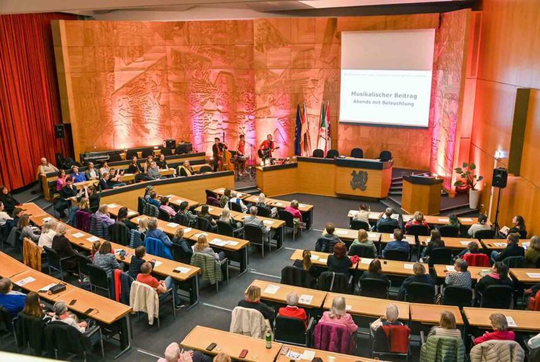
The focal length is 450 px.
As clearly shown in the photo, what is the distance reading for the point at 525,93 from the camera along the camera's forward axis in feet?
31.8

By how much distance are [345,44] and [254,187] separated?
6082 millimetres

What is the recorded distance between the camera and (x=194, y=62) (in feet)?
58.0

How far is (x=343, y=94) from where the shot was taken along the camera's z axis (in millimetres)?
16438

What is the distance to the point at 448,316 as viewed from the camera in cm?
521

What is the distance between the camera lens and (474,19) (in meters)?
13.1

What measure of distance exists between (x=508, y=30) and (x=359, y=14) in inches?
273

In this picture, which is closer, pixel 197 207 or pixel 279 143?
pixel 197 207

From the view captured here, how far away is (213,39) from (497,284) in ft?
46.3

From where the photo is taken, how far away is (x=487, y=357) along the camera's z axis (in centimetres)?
510

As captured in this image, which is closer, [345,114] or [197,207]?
[197,207]

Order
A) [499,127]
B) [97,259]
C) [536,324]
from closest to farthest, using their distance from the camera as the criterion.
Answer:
[536,324] < [97,259] < [499,127]

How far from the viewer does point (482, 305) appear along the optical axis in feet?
21.8

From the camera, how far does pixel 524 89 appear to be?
970cm

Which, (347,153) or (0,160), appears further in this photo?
(347,153)

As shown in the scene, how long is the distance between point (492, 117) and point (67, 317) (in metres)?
11.1

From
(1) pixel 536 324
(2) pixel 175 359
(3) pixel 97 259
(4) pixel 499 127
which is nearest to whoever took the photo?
(2) pixel 175 359

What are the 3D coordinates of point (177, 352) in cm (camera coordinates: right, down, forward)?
(-98, 180, 475)

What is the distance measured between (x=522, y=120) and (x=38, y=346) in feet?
32.8

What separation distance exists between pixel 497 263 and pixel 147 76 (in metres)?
14.3

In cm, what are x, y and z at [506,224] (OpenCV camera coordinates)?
(577, 107, 1102)

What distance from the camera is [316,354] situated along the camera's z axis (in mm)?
5082

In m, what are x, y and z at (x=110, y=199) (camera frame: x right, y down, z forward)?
(-4.25, 0.50, 11.98)
